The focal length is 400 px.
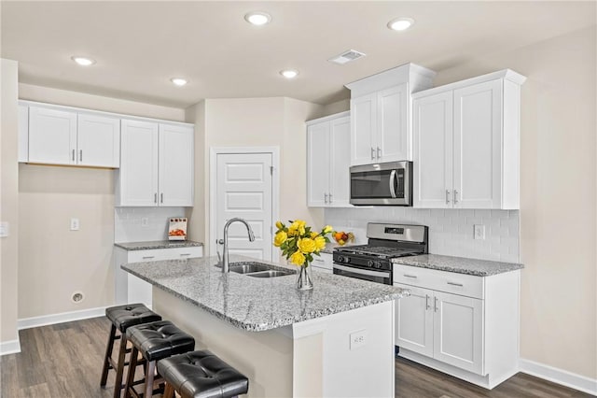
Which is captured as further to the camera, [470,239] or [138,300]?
[138,300]

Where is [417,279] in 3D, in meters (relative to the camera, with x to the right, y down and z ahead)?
(0.99, 0.67, 3.38)

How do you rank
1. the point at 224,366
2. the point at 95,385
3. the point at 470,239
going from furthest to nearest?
the point at 470,239 → the point at 95,385 → the point at 224,366

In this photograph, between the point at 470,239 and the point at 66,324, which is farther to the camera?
the point at 66,324

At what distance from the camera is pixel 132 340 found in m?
2.40

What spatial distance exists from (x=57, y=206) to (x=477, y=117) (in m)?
4.44

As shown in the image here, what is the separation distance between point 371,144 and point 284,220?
1468 millimetres

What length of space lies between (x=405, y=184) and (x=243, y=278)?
6.02 ft

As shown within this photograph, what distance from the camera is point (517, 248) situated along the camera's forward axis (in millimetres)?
3312

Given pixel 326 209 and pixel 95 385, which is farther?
pixel 326 209

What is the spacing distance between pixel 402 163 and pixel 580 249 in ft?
4.98

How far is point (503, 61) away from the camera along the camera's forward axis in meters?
3.44

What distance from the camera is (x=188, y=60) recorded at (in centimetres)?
365

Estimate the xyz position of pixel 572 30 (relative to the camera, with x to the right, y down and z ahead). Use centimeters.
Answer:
(204, -126, 302)

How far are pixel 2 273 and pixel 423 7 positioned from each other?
13.4 ft

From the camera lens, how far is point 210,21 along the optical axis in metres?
2.88

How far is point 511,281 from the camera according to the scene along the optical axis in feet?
10.6

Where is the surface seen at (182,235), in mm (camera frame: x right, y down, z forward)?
(-1510, 479, 5254)

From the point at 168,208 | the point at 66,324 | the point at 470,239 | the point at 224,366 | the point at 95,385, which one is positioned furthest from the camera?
the point at 168,208

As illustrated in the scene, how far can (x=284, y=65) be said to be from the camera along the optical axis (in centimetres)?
380

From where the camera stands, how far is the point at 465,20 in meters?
2.81

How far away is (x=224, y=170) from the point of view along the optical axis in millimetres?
4977

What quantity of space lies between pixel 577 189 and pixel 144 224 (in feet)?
15.1
